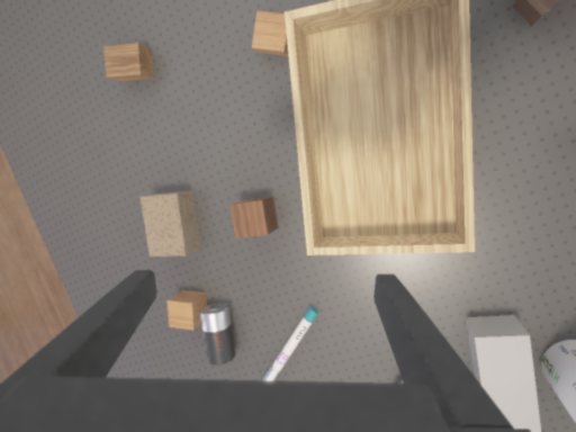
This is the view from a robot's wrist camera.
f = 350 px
[request] Would you say the tray @ 384,125 or the battery @ 217,333 is farther from the camera? Answer in a sentence.
[reply] Between the battery @ 217,333 and the tray @ 384,125, the one that lies farther from the camera is the battery.
[request] How far from the camera would you say the block @ 254,217 is? No need to be exact. Answer in a sentence.
[reply] The estimated depth of the block @ 254,217 from the camera is 0.35 m.
[request] Please report the distance between the lens and the spot at pixel 113,190. No need to be exact. Answer in a sentence.
[reply] From where the picture was taken, the spot at pixel 113,190 is about 0.44 m away.
